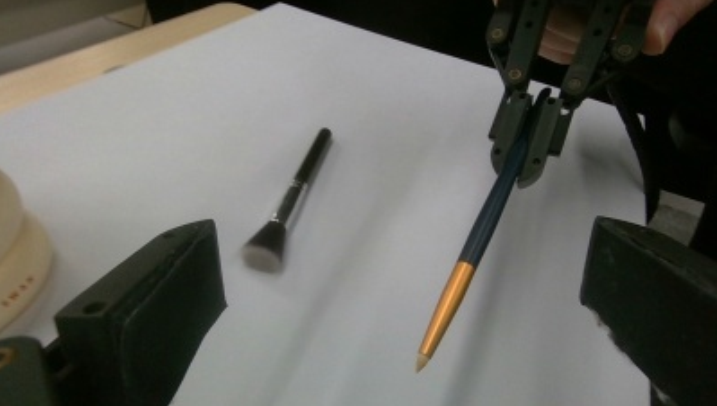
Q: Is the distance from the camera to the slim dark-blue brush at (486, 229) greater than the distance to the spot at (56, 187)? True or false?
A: false
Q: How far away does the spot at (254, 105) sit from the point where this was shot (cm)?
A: ~36.9 cm
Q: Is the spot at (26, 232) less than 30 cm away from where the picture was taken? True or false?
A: true
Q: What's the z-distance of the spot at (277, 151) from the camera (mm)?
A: ~323 mm
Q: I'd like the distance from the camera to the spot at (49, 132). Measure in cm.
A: ~30.9 cm
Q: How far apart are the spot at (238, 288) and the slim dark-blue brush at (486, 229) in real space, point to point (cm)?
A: ~14.8 cm
